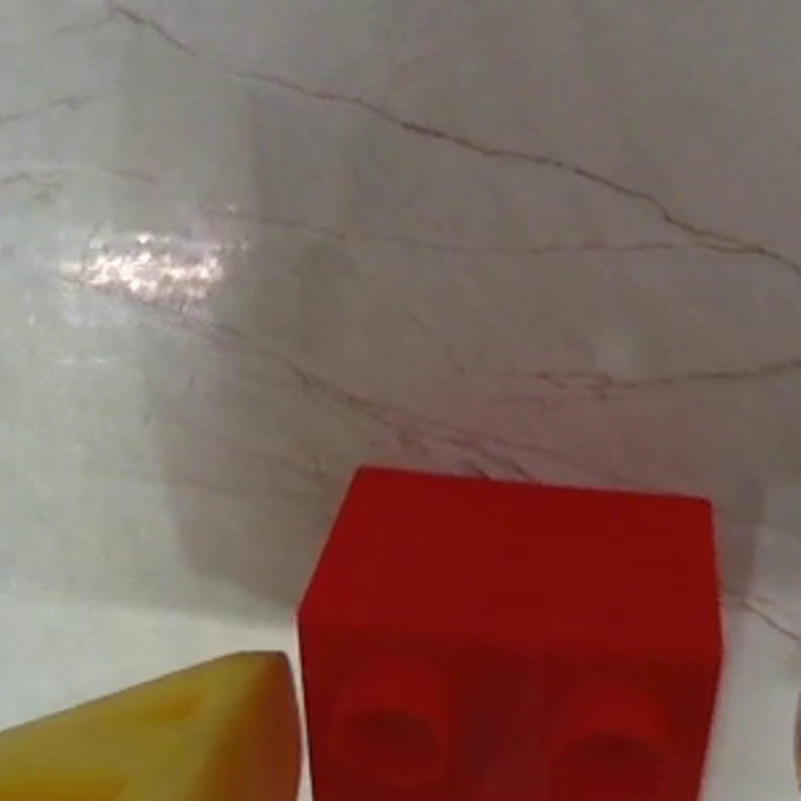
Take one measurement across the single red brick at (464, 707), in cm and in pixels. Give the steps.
Real size: about 3.1 cm
Edge pixels: (305, 707), (715, 707)
Apparent size = 715 - 305 = 410 px
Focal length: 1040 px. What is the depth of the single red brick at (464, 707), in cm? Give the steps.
Distance = focal length * real size / apparent size = 1040 * 3.1 / 410 = 7.9 cm
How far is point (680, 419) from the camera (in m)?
0.09
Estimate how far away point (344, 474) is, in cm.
9.4
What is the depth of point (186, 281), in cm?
8.6
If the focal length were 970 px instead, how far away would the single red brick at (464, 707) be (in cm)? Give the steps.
Distance = focal length * real size / apparent size = 970 * 3.1 / 410 = 7.3 cm
